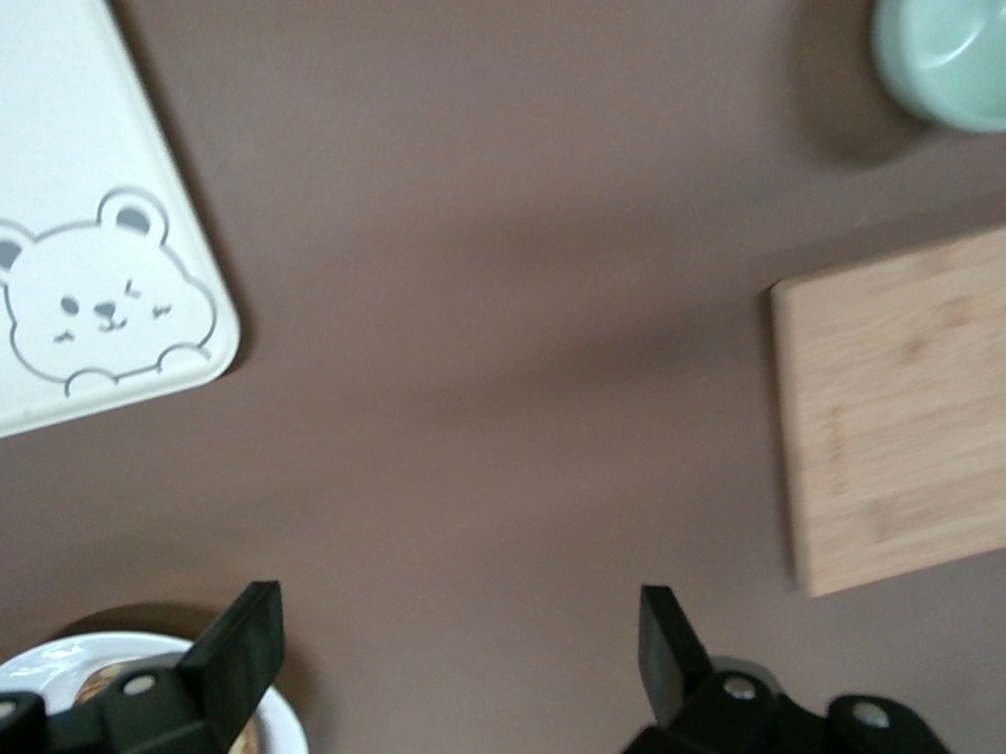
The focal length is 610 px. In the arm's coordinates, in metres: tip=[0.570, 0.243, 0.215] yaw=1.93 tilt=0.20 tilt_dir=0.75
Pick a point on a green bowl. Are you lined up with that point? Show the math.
Green bowl: at (937, 47)
Where the gripper would land: (456, 369)
Offset right in the image ~ 0.269 m
Offset up in the image ~ 0.179 m
Image right, in the arm's axes = (cos(yaw), sin(yaw)) = (cos(1.93), sin(1.93)) = (-0.352, 0.936)
Image up, in the arm's axes = (-sin(yaw), cos(yaw)) = (-0.936, -0.352)
Move = offset right * image right + offset up * image up = 0.269 * (-0.352, 0.936) + 0.179 * (-0.936, -0.352) = (-0.262, 0.189) m
Target = tip + move = (0.570, 0.243) + (-0.262, 0.189) = (0.308, 0.432) m
Length of the move = sqrt((-0.262)**2 + 0.189**2) = 0.323 m
Lined up (within 0.02 m)? 0.323 >= 0.02, so no
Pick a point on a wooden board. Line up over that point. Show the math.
Wooden board: at (888, 344)
Where the gripper would land: (456, 369)
Offset right in the image ~ 0.273 m
Offset up in the image ~ 0.011 m
Image right, in the arm's axes = (cos(yaw), sin(yaw)) = (cos(1.93), sin(1.93)) = (-0.352, 0.936)
Image up, in the arm's axes = (-sin(yaw), cos(yaw)) = (-0.936, -0.352)
Move = offset right * image right + offset up * image up = 0.273 * (-0.352, 0.936) + 0.011 * (-0.936, -0.352) = (-0.106, 0.252) m
Target = tip + move = (0.570, 0.243) + (-0.106, 0.252) = (0.464, 0.495) m
Length of the move = sqrt((-0.106)**2 + 0.252**2) = 0.273 m
Lined up already (within 0.02 m)? 0.273 >= 0.02, so no
